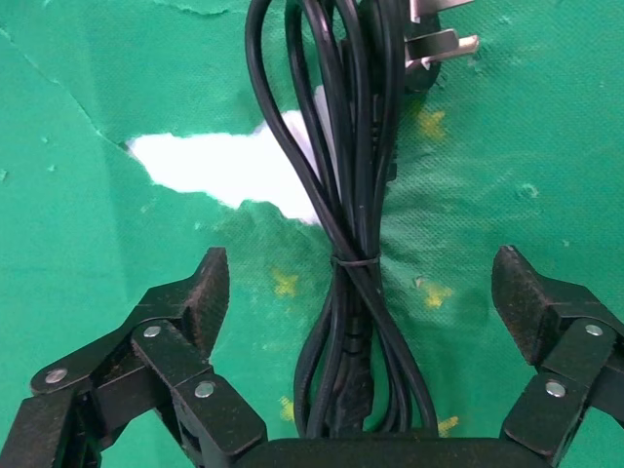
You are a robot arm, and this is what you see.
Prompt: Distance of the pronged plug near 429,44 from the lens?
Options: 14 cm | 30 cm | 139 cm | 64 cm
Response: 14 cm

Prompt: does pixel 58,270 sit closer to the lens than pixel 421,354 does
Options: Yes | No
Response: No

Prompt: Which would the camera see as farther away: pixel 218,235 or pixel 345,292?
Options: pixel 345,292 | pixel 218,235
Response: pixel 218,235

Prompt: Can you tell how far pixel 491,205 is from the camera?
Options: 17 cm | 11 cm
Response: 17 cm

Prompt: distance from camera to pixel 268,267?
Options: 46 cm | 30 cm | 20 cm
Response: 20 cm

